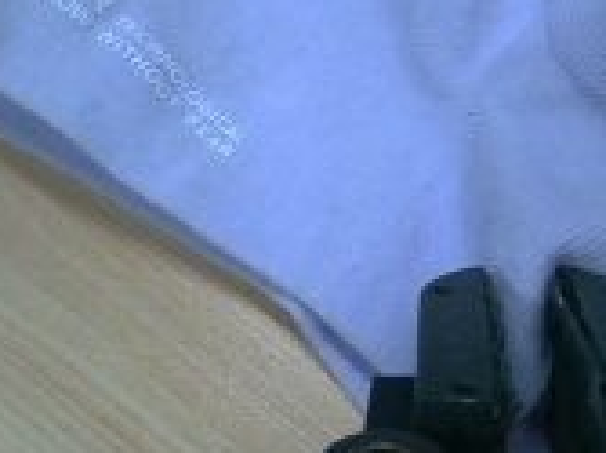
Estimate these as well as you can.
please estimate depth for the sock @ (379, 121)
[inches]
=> 4.9
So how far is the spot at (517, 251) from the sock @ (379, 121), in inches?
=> 1.5
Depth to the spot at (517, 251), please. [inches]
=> 3.7
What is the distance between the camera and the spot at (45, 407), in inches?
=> 5.5
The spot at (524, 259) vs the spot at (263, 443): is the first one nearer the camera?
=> Yep
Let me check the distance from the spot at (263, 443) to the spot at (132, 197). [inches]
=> 1.7
